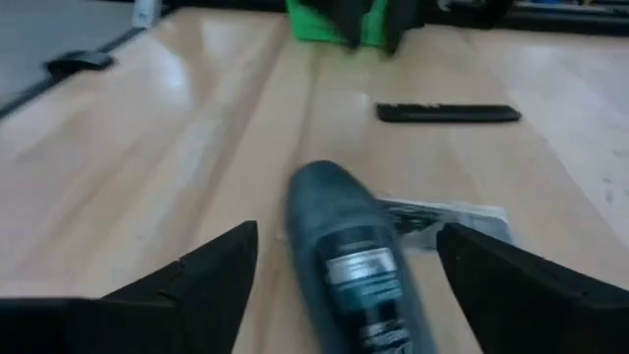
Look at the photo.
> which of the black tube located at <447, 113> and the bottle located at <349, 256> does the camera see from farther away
black tube
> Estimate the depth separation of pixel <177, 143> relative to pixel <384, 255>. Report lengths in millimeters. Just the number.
117
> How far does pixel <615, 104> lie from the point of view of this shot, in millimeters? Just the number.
305
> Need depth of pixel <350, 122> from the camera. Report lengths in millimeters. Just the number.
261
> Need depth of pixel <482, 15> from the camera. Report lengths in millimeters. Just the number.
465
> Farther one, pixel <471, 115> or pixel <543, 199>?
pixel <471, 115>
